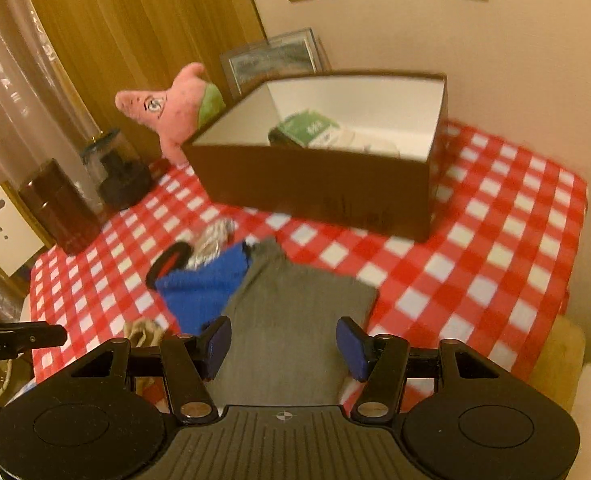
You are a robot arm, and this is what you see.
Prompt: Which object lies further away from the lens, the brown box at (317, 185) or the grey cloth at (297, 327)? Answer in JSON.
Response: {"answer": "brown box"}

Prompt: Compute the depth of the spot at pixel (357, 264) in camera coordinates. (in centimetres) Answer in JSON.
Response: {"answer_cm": 33.6}

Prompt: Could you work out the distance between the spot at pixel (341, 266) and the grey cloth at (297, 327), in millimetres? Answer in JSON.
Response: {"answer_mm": 93}

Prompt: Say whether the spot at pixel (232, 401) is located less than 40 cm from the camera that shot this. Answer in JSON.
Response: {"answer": true}

